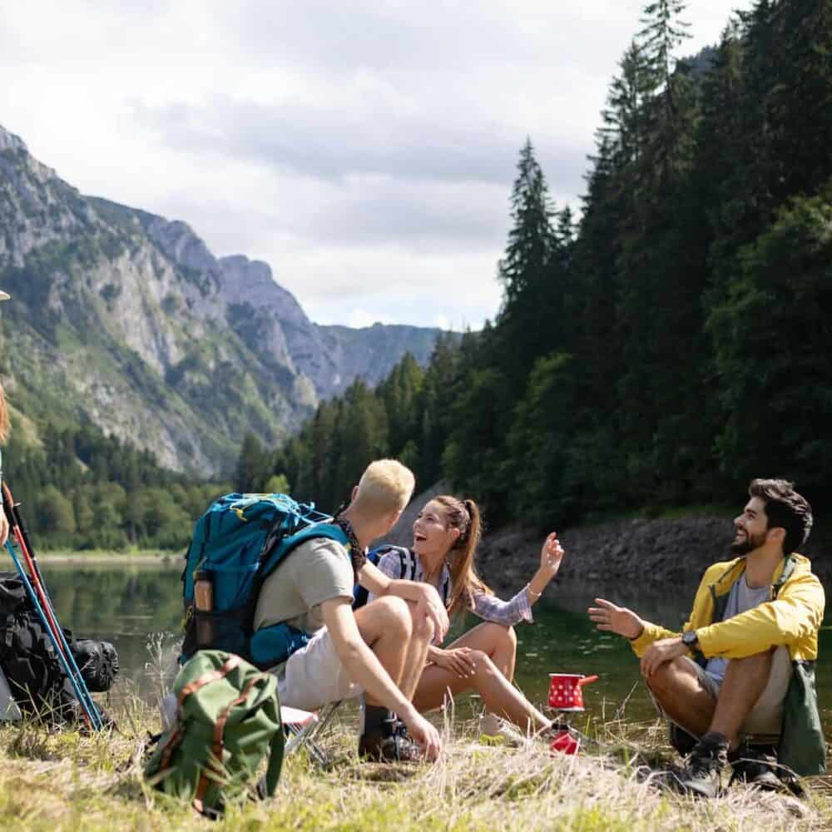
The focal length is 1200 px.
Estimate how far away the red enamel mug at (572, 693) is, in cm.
569.5
